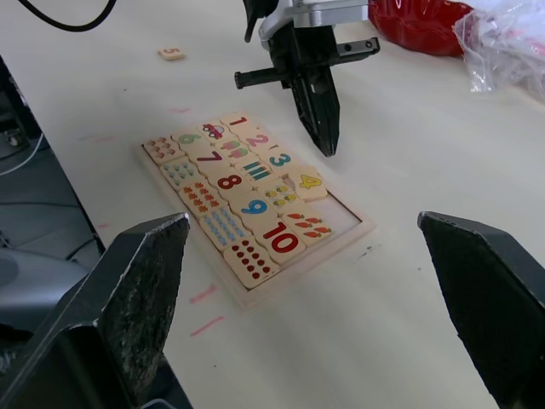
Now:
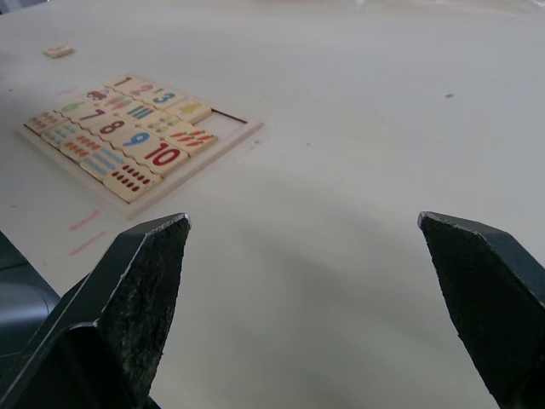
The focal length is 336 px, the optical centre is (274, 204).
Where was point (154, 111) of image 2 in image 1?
[270, 174]
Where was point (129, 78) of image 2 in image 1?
[243, 119]
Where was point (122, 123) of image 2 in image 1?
[239, 179]
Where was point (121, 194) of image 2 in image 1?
[241, 277]
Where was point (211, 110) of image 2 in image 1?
[327, 192]
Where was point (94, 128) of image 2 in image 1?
[211, 176]
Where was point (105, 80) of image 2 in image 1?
[219, 111]
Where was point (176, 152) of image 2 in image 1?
[294, 239]
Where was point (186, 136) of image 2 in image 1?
[303, 221]
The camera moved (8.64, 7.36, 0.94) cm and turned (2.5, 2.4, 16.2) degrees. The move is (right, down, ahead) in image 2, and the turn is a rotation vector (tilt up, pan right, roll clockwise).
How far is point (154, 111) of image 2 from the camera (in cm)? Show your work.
In image 1: (270, 174)
Lens distortion: small
Without the rotation = (270, 174) rotated by (-2.5, -2.4, -16.2) degrees = (250, 193)
Shift in x = 250 - 154 = 96 px
Pixels from centre = 250 - 274 = -24 px
Depth = (focal length × move right - pixels from centre × move ahead) / shift = (336 × 8.64 - (-24) × 0.94) / 96 = (2903.04 - (-22.56)) / 96 = 2925.6 / 96 = 30.5 cm
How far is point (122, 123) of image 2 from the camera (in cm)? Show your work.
In image 1: (239, 179)
Lens distortion: small
Without the rotation = (239, 179) rotated by (-2.5, -2.4, -16.2) degrees = (221, 206)
Shift in x = 221 - 122 = 99 px
Pixels from centre = 221 - 274 = -53 px
Depth = (focal length × move right - pixels from centre × move ahead) / shift = (336 × 8.64 - (-53) × 0.94) / 99 = (2903.04 - (-49.82)) / 99 = 2952.86 / 99 = 29.8 cm
